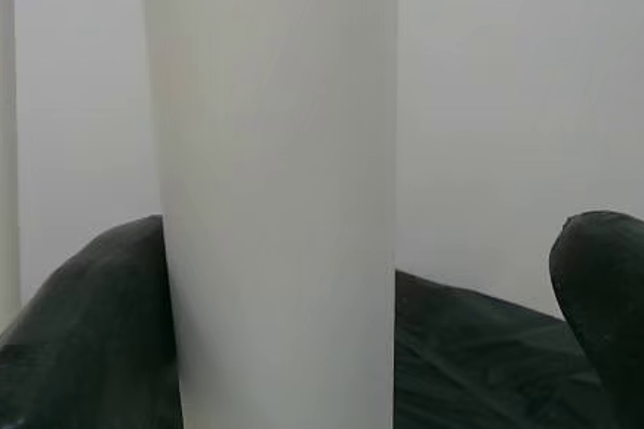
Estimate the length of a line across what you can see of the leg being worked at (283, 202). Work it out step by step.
Physical span: about 3.2 cm
Edges: (162, 202), (394, 202)
Span in pixels = 394 - 162 = 232 px
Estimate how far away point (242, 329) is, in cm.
7.7
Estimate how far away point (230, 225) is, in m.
0.075
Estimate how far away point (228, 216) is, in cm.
7.5
